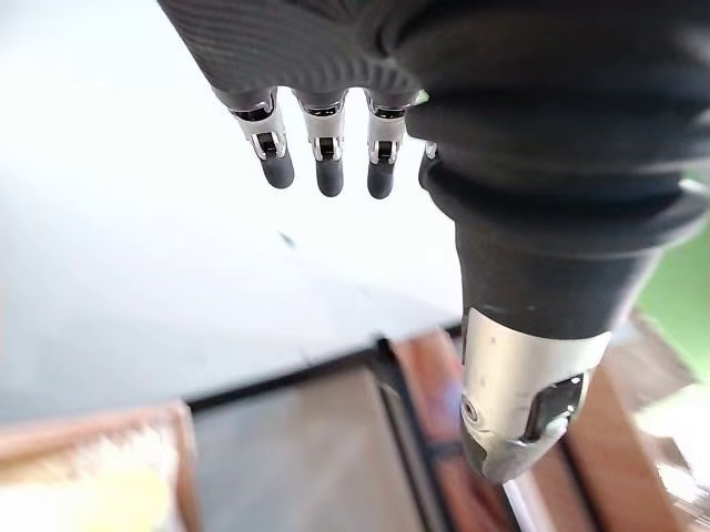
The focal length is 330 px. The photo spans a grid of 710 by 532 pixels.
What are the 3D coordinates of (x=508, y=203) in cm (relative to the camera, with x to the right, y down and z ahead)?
(2.6, -1.3, 6.1)

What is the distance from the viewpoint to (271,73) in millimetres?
80

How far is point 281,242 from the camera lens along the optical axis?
2.112 feet

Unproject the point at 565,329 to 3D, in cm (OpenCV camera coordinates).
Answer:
(4.5, 1.2, 7.5)

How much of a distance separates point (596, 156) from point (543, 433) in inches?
3.22

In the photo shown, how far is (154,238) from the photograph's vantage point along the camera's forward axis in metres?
0.592

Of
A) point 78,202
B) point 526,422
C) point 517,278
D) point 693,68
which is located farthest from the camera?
point 78,202

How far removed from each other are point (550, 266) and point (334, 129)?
0.123 m

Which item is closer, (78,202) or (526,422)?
(526,422)

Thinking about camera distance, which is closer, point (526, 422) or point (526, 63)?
point (526, 63)

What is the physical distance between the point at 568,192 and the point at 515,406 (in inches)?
2.45

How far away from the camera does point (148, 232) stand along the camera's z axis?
1.940 feet

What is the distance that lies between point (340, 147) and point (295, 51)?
10.5 centimetres

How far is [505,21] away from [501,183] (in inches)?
0.97

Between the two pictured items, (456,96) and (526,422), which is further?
(526,422)

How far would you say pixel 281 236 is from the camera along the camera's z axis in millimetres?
646

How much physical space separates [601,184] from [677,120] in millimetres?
12

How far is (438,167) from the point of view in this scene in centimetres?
7.1

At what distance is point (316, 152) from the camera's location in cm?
17.3

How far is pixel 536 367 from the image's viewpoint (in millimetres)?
83

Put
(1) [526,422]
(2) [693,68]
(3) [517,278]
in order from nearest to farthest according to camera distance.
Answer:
(2) [693,68]
(3) [517,278]
(1) [526,422]

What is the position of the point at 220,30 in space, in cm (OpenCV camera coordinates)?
(-2.9, -4.9, 6.7)

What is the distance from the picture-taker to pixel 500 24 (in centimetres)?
4.4
